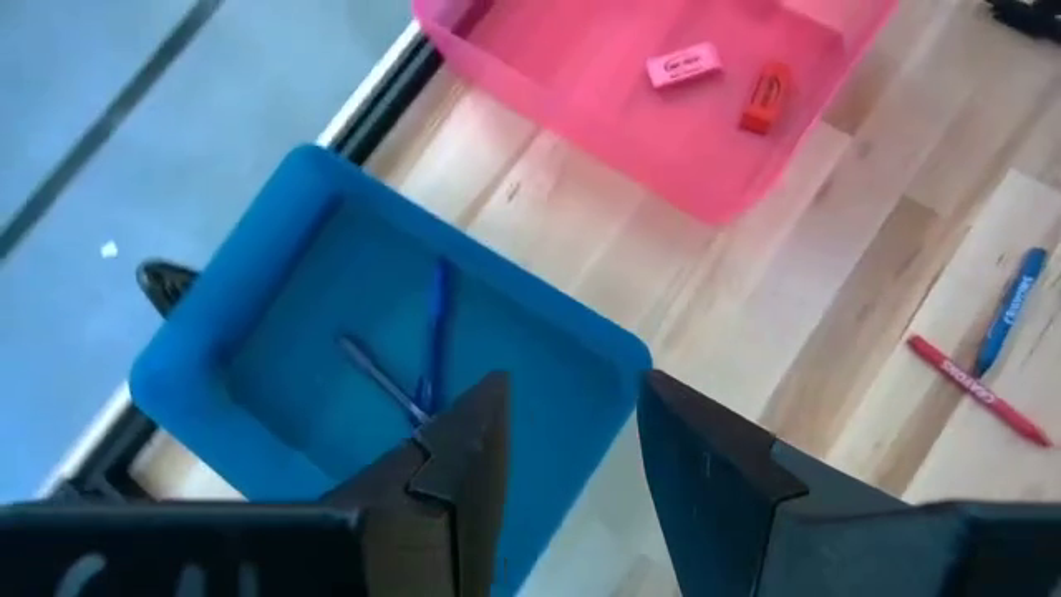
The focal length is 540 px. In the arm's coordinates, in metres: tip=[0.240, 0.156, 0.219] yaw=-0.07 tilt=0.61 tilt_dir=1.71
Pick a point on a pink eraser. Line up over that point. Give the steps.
Pink eraser: at (690, 63)
Going straight down, the gripper lands at: (607, 424)
Error right in the picture ≈ 0.067 m
Error up in the picture ≈ 0.243 m
Picture right, in the arm's axes = (cos(yaw), sin(yaw)) = (cos(-0.07), sin(-0.07)) = (0.998, -0.070)
Picture up, in the arm's axes = (-sin(yaw), cos(yaw)) = (0.070, 0.998)
Move = error right × picture right + error up × picture up = 0.067 × (0.998, -0.070) + 0.243 × (0.070, 0.998) = (0.084, 0.238) m
New position = tip + move = (0.240, 0.156) + (0.084, 0.238) = (0.324, 0.394) m
Distance to move = √(0.084² + 0.238²) = 0.252 m
Lined up already (within 0.02 m)? 0.252 ≥ 0.02, so no
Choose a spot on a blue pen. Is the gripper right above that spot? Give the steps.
Blue pen: at (1033, 262)
Going straight down, the gripper lands at: (607, 424)
Error right in the picture ≈ 0.257 m
Error up in the picture ≈ 0.091 m
Picture right, in the arm's axes = (cos(yaw), sin(yaw)) = (cos(-0.07), sin(-0.07)) = (0.998, -0.070)
Picture up, in the arm's axes = (-sin(yaw), cos(yaw)) = (0.070, 0.998)
Move = error right × picture right + error up × picture up = 0.257 × (0.998, -0.070) + 0.091 × (0.070, 0.998) = (0.263, 0.073) m
New position = tip + move = (0.240, 0.156) + (0.263, 0.073) = (0.503, 0.229) m
Distance to move = √(0.263² + 0.073²) = 0.273 m
Lined up (within 0.02 m)? 0.273 ≥ 0.02, so no
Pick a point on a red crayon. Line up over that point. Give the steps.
Red crayon: at (930, 354)
Going straight down, the gripper lands at: (607, 424)
Error right in the picture ≈ 0.193 m
Error up in the picture ≈ 0.039 m
Picture right, in the arm's axes = (cos(yaw), sin(yaw)) = (cos(-0.07), sin(-0.07)) = (0.998, -0.070)
Picture up, in the arm's axes = (-sin(yaw), cos(yaw)) = (0.070, 0.998)
Move = error right × picture right + error up × picture up = 0.193 × (0.998, -0.070) + 0.039 × (0.070, 0.998) = (0.195, 0.025) m
New position = tip + move = (0.240, 0.156) + (0.195, 0.025) = (0.435, 0.181) m
Distance to move = √(0.195² + 0.025²) = 0.197 m
Lined up already (within 0.02 m)? 0.197 ≥ 0.02, so no
